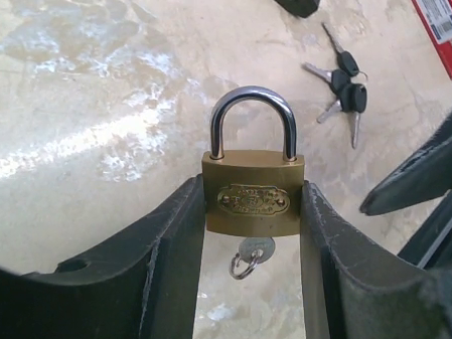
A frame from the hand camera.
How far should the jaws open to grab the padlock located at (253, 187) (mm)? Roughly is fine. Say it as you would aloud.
Thirty-six millimetres.
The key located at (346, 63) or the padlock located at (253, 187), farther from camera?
The key.
